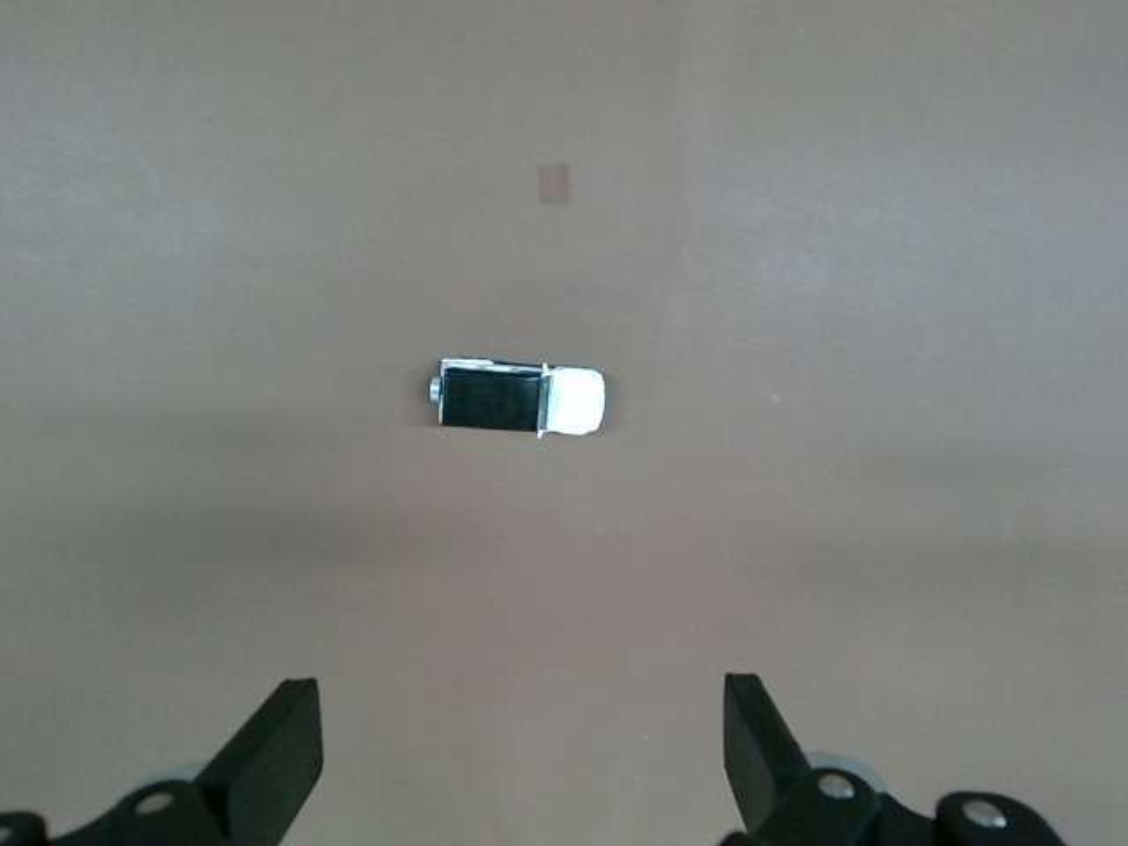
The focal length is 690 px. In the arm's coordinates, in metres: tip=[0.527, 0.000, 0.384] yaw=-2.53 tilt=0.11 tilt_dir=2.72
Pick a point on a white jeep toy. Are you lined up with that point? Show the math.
White jeep toy: at (524, 397)
Spot straight below the gripper: (529, 431)
Offset right in the picture ≈ -0.004 m
Offset up in the picture ≈ 0.026 m
Picture right, in the arm's axes = (cos(yaw), sin(yaw)) = (cos(-2.53), sin(-2.53)) = (-0.819, -0.574)
Picture up, in the arm's axes = (-sin(yaw), cos(yaw)) = (0.574, -0.819)
Move = offset right × picture right + offset up × picture up = -0.004 × (-0.819, -0.574) + 0.026 × (0.574, -0.819) = (0.018, -0.019) m
Target = tip + move = (0.527, 0.000) + (0.018, -0.019) = (0.545, -0.019) m
Length of the move = √(0.018² + (-0.019)²) = 0.026 m
Lined up (within 0.02 m)? 0.026 ≥ 0.02, so no
